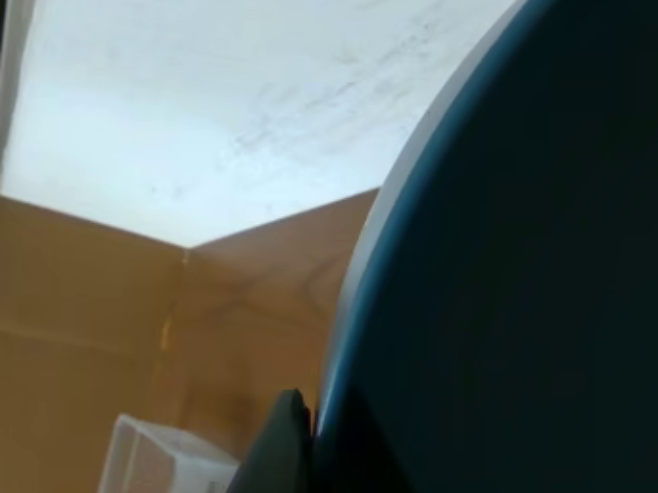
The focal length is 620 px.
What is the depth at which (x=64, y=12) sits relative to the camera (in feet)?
1.350

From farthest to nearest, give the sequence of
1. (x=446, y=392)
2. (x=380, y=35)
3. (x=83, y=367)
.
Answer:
1. (x=83, y=367)
2. (x=380, y=35)
3. (x=446, y=392)

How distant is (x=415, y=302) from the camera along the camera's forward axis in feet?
0.352

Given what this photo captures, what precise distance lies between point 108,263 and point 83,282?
5.6 cm

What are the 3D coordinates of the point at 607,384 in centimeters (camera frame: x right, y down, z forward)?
(5.5, 2.7, 12.7)

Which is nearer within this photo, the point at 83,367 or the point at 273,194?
the point at 273,194

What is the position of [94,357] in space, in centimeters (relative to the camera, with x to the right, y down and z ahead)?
(-41.1, 19.5, 108.4)

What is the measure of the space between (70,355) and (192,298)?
0.231 metres

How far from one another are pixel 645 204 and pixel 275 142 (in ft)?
1.545

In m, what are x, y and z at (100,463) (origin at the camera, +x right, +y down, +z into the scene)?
(-0.390, 0.369, 1.062)

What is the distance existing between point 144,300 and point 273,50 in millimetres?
832

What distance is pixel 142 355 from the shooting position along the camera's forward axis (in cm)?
112.6

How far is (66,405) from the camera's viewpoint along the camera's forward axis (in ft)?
3.430

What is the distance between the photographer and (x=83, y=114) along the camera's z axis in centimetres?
59.7

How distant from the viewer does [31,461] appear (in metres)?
1.004

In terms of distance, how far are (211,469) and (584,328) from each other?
0.610 meters

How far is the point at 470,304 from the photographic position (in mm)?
112

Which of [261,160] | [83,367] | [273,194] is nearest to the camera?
[261,160]

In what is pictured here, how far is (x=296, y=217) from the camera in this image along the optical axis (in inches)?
31.49

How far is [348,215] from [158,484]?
527 mm

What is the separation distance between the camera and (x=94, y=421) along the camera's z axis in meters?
1.067

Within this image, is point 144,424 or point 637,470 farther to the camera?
point 144,424

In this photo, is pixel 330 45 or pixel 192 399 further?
pixel 192 399
